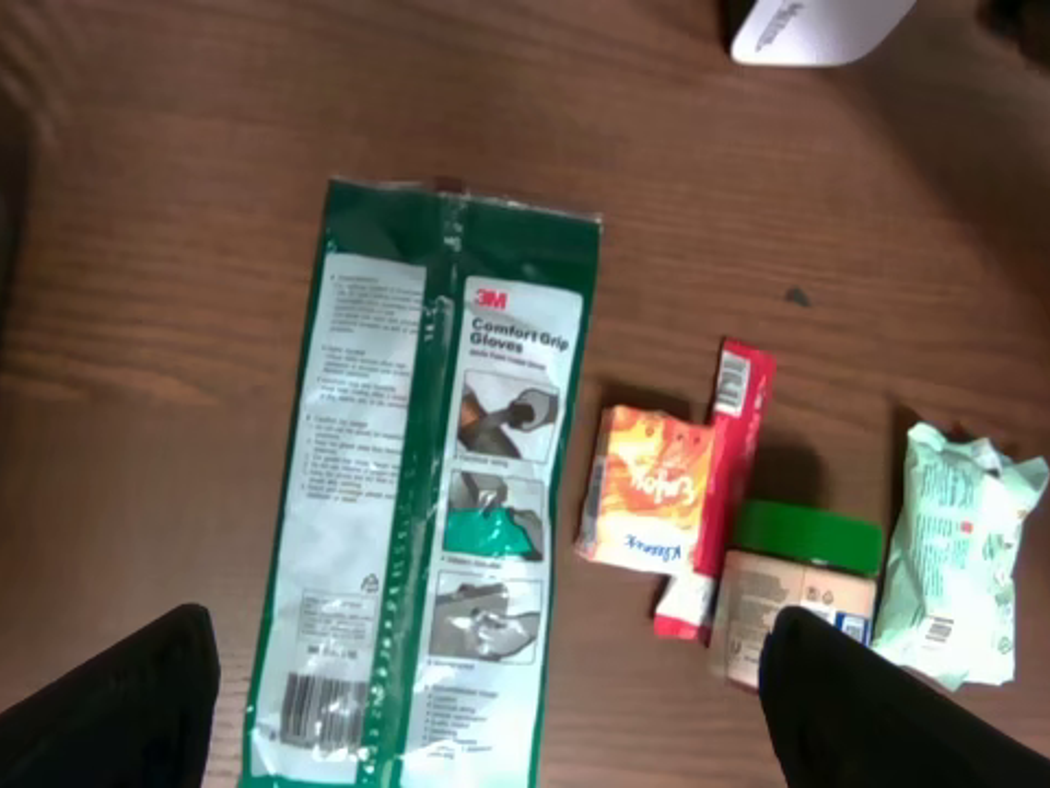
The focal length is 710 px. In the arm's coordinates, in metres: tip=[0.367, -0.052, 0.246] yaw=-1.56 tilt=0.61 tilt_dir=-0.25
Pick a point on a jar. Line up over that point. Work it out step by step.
Jar: at (808, 550)
Where the gripper would land: (388, 535)
Error right in the picture ≈ 0.180 m
Error up in the picture ≈ -0.004 m
Picture right, in the arm's axes = (cos(yaw), sin(yaw)) = (cos(-1.56), sin(-1.56)) = (0.011, -1.000)
Picture up, in the arm's axes = (-sin(yaw), cos(yaw)) = (1.000, 0.011)
Move = error right · picture right + error up · picture up = 0.180 · (0.011, -1.000) + (-0.004) · (1.000, 0.011) = (-0.002, -0.180) m
Target = tip + move = (0.367, -0.052) + (-0.002, -0.180) = (0.365, -0.232) m
Distance to move = √((-0.002)² + (-0.180)²) = 0.180 m
Lined up before moving (within 0.02 m)? 0.180 ≥ 0.02, so no
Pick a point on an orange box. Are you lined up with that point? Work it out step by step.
Orange box: at (646, 493)
Where the gripper would land: (388, 535)
Error right in the picture ≈ 0.120 m
Error up in the picture ≈ 0.020 m
Picture right, in the arm's axes = (cos(yaw), sin(yaw)) = (cos(-1.56), sin(-1.56)) = (0.011, -1.000)
Picture up, in the arm's axes = (-sin(yaw), cos(yaw)) = (1.000, 0.011)
Move = error right · picture right + error up · picture up = 0.120 · (0.011, -1.000) + 0.020 · (1.000, 0.011) = (0.021, -0.120) m
Target = tip + move = (0.367, -0.052) + (0.021, -0.120) = (0.388, -0.172) m
Distance to move = √(0.021² + (-0.120)²) = 0.122 m
Lined up (within 0.02 m)? 0.122 ≥ 0.02, so no
